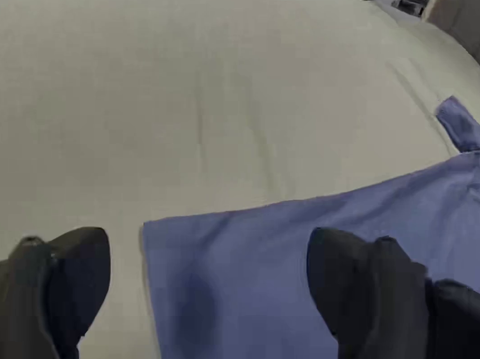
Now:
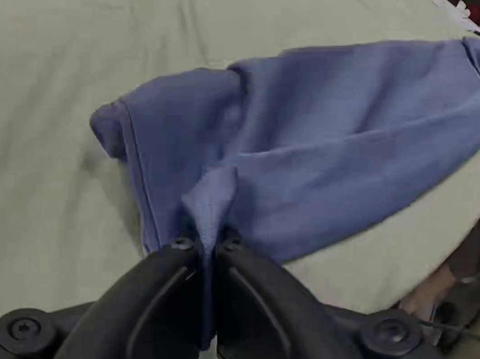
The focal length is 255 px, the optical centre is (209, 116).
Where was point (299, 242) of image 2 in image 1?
out of view
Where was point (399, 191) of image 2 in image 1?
out of view
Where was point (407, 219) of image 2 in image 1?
out of view
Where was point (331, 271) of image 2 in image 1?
out of view
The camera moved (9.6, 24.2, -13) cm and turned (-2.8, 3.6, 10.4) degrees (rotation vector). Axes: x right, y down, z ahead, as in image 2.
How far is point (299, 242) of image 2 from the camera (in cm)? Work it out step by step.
Same point in image 1: out of view, so can't triangulate
Estimated depth: about 13.6 cm
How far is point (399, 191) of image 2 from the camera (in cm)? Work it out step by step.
Same point in image 1: out of view, so can't triangulate
Estimated depth: about 15.8 cm
